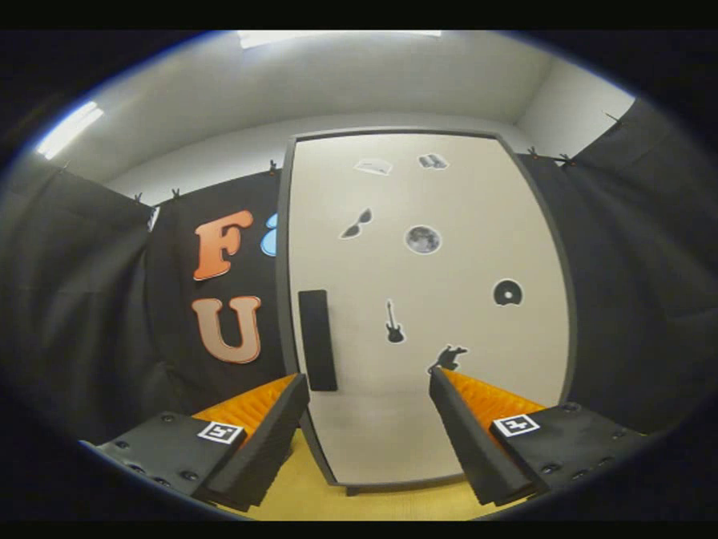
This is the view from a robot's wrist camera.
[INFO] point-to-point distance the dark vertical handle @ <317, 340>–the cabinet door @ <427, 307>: 5.2 inches
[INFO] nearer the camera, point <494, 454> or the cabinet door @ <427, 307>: point <494, 454>
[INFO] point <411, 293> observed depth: 11.7 inches
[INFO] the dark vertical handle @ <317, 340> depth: 11.0 inches
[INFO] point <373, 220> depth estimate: 12.5 inches
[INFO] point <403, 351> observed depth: 11.1 inches
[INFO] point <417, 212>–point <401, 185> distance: 1.9 inches
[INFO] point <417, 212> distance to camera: 12.5 inches
